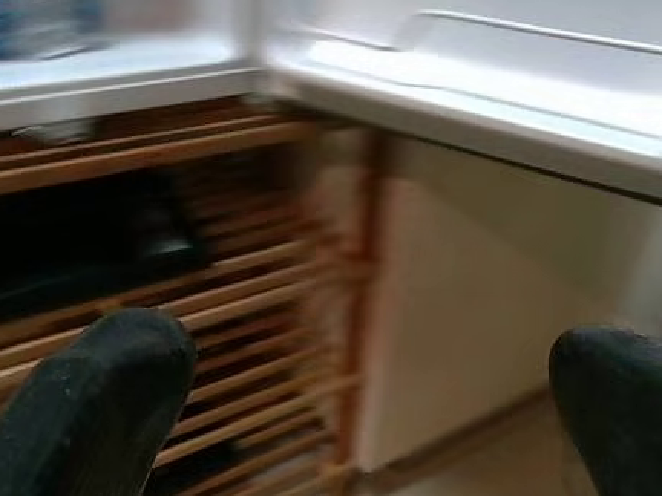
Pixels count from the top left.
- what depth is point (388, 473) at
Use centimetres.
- 92.4 cm.
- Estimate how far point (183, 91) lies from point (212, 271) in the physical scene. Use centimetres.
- 22.6 cm.
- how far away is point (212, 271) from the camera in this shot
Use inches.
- 26.6 in.
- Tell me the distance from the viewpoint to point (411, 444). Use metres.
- 0.902 m.
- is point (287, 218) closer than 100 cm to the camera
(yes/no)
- Yes.
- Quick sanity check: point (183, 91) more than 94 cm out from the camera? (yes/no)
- No.
